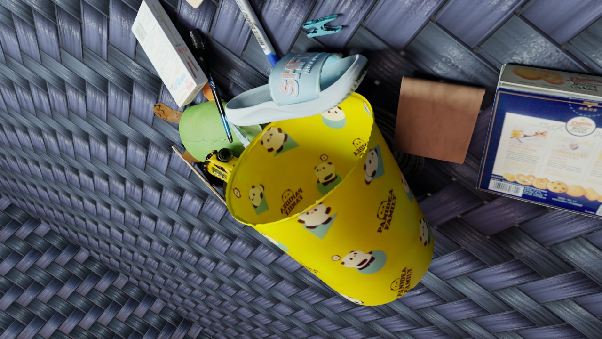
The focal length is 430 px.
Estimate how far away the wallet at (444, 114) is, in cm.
56.9
